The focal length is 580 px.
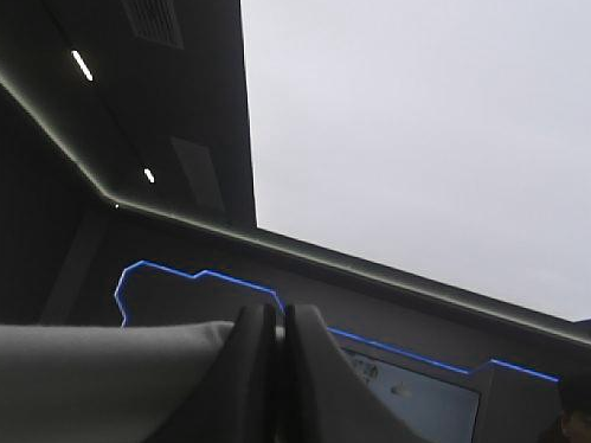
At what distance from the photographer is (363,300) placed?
6084 millimetres

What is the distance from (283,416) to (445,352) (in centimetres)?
604.3

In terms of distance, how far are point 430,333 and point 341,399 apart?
609.6cm

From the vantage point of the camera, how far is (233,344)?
100 millimetres

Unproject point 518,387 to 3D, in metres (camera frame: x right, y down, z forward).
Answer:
(2.072, 1.548, 5.697)

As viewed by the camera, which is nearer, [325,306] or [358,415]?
[358,415]

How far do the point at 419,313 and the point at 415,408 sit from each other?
0.925m

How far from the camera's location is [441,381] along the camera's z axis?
5.689 m

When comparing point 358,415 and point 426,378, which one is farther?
point 426,378

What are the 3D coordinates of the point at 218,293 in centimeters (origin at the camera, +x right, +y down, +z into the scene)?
(-79.6, 73.9, 604.7)

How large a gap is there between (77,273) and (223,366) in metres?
6.529

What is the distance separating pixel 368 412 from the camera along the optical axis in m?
0.081

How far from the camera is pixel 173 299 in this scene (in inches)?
235.55

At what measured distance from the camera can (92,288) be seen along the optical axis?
240.43 inches

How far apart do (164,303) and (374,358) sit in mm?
2165

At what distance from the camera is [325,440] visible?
0.073 meters

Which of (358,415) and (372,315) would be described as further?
(372,315)

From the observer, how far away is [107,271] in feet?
20.257

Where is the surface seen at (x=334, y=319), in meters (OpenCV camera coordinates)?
(0.390, 0.980, 5.966)

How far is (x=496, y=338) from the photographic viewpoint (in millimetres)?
5940
